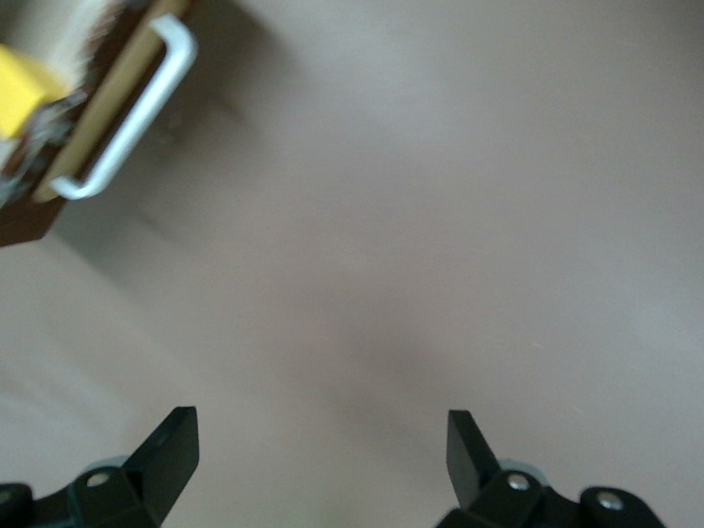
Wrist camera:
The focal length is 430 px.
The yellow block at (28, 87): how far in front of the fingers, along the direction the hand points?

around 19 cm

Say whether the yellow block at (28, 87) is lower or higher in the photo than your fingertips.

higher

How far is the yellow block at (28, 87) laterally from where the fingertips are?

left by 24 cm

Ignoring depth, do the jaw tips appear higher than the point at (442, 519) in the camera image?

yes

